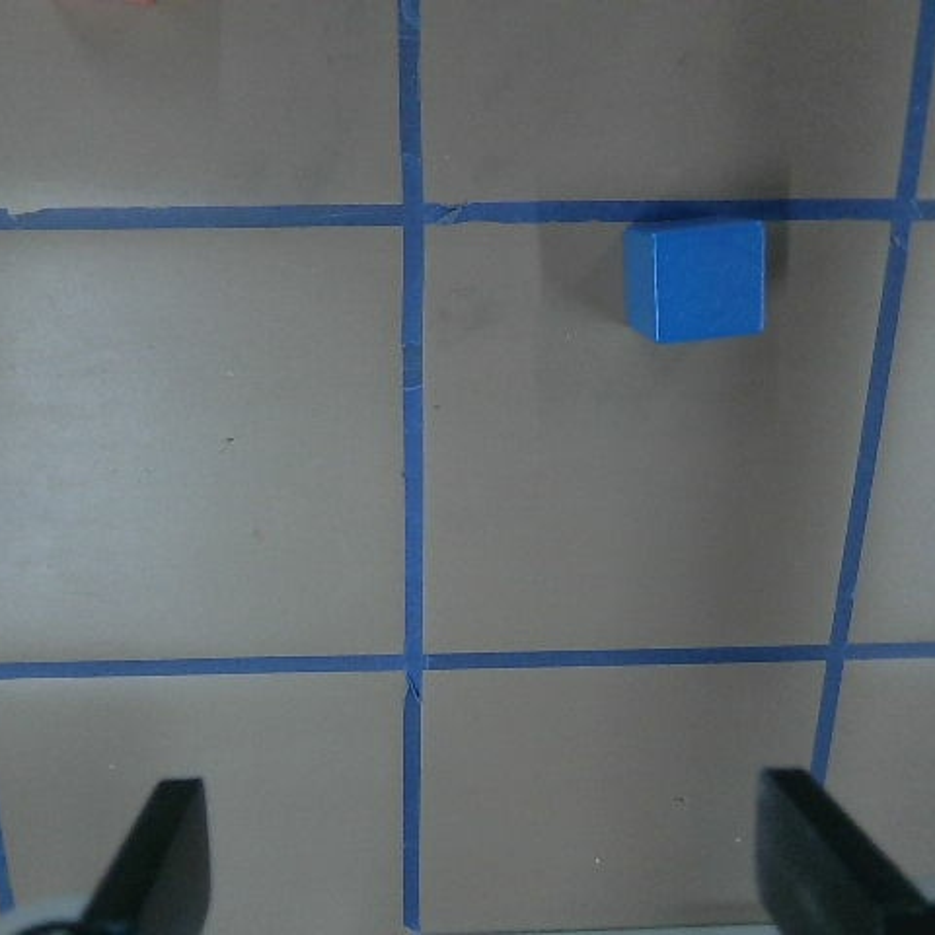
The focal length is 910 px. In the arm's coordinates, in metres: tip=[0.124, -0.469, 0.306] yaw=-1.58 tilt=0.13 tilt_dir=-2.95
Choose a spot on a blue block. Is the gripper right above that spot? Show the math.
Blue block: pixel (692, 271)
Where the gripper would land: (417, 438)
Offset right in the picture ≈ 0.119 m
Offset up in the picture ≈ 0.082 m
Picture right, in the arm's axes = (cos(yaw), sin(yaw)) = (cos(-1.58), sin(-1.58)) = (-0.009, -1.000)
Picture up, in the arm's axes = (-sin(yaw), cos(yaw)) = (1.000, -0.009)
Move = offset right * picture right + offset up * picture up = 0.119 * (-0.009, -1.000) + 0.082 * (1.000, -0.009) = (0.081, -0.120) m
Target = tip + move = (0.124, -0.469) + (0.081, -0.120) = (0.205, -0.589) m
Length of the move = sqrt(0.081^2 + (-0.120)^2) = 0.145 m
Lined up (within 0.02 m)? 0.145 >= 0.02, so no
